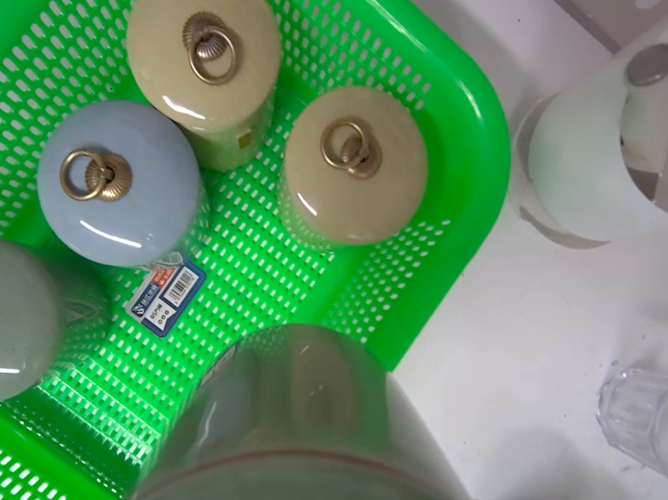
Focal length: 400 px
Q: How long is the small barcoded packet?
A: ~2.2in.
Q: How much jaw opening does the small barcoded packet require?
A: ~1.4in.
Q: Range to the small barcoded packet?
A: ~11.4in.
